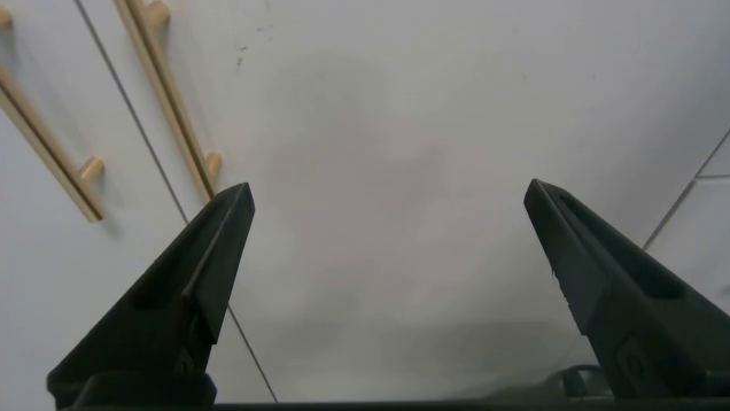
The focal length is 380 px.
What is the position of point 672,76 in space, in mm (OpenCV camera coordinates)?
(178, -75, 216)

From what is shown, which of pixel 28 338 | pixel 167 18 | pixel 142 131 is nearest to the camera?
pixel 167 18

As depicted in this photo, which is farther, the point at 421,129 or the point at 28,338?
the point at 28,338

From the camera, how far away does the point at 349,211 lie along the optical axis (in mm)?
273

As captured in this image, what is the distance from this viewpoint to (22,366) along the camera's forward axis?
402 mm

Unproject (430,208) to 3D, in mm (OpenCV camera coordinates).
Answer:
(49, 2, 278)

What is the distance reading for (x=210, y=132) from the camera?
0.218 metres

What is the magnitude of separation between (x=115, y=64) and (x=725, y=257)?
524mm

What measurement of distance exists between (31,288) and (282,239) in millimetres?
220

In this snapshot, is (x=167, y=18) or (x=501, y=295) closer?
(x=167, y=18)

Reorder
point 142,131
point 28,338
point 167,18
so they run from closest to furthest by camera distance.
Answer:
1. point 167,18
2. point 142,131
3. point 28,338

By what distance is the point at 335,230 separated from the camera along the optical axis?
0.940 ft

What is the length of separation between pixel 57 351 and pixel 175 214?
272 millimetres

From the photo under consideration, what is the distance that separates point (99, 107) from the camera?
0.202 meters

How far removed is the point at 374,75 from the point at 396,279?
197 mm

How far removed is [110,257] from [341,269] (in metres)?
0.182

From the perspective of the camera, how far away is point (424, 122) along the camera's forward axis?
22.4 centimetres

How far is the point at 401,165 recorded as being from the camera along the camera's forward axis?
0.247m

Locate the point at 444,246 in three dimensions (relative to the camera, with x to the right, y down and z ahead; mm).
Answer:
(66, 34, 311)

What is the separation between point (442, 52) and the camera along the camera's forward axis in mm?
195

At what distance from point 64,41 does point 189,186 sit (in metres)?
0.098

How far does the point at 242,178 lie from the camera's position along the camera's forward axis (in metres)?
0.243

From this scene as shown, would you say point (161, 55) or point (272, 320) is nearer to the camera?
point (161, 55)
